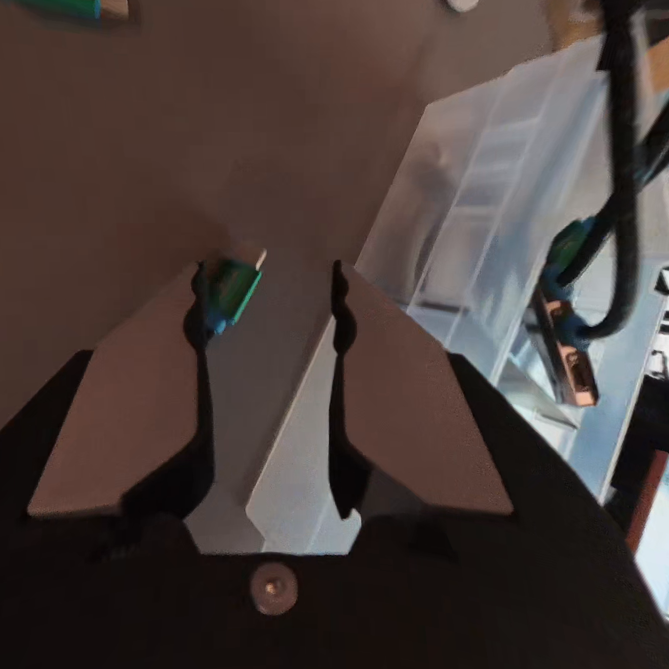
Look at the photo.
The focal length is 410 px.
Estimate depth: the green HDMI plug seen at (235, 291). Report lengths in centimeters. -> Approximately 17.5 centimeters.
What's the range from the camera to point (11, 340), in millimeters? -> Approximately 131 millimeters.
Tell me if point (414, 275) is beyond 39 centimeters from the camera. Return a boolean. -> False
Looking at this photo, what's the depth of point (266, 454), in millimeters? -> Approximately 231 millimeters.
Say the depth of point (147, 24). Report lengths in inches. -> Approximately 5.5 inches.
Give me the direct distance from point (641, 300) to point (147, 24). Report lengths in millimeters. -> Approximately 362 millimeters.
